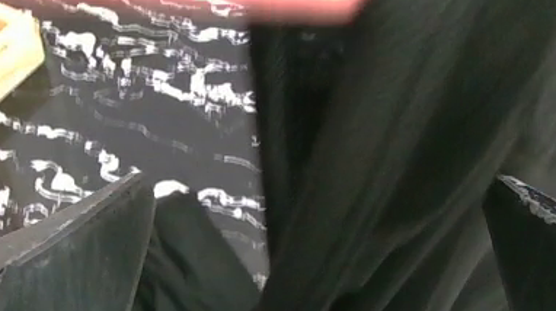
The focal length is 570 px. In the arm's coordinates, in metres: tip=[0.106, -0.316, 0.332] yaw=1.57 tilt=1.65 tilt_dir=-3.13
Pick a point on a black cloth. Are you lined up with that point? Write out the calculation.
Black cloth: at (476, 70)
Going straight down, the gripper lands: below the image
Gap right in the image ≈ 0.031 m
Gap up in the image ≈ 0.014 m
Image right, in the arm's axes = (cos(yaw), sin(yaw)) = (cos(1.57), sin(1.57)) = (0.001, 1.000)
Image up, in the arm's axes = (-sin(yaw), cos(yaw)) = (-1.000, 0.001)
Move = gap right · image right + gap up · image up = 0.031 · (0.001, 1.000) + 0.014 · (-1.000, 0.001) = (-0.014, 0.031) m
Goal = tip + move = (0.106, -0.316) + (-0.014, 0.031) = (0.092, -0.285) m
Length of the move = √((-0.014)² + 0.031²) = 0.034 m
Lined up (within 0.02 m)? 0.034 ≥ 0.02, so no
